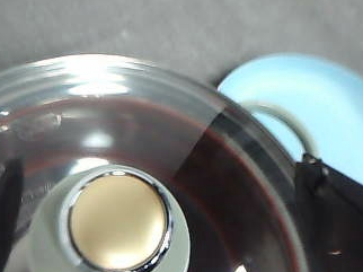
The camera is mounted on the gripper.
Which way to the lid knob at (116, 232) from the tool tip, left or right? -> left
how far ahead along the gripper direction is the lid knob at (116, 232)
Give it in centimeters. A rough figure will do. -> 5 cm
